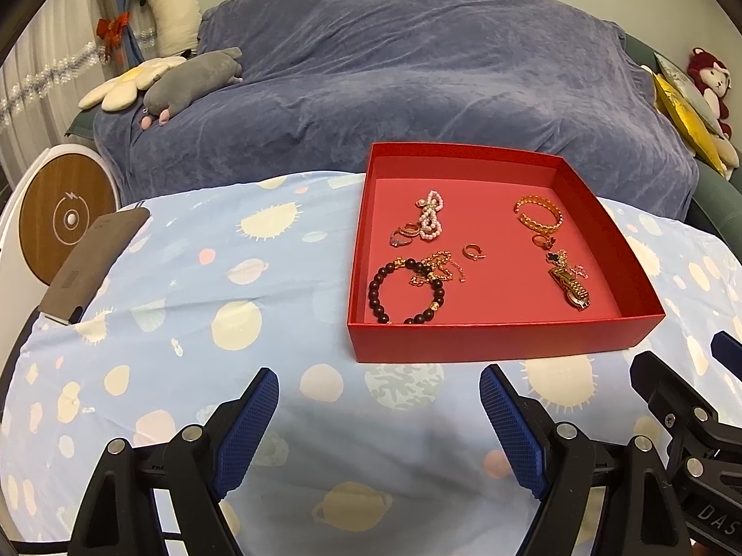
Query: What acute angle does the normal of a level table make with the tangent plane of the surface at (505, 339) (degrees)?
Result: 0°
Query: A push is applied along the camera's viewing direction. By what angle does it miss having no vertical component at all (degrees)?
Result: 49°
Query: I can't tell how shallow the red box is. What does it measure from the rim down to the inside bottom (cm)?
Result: 4.6 cm
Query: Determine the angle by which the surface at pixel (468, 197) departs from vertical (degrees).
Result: 88°
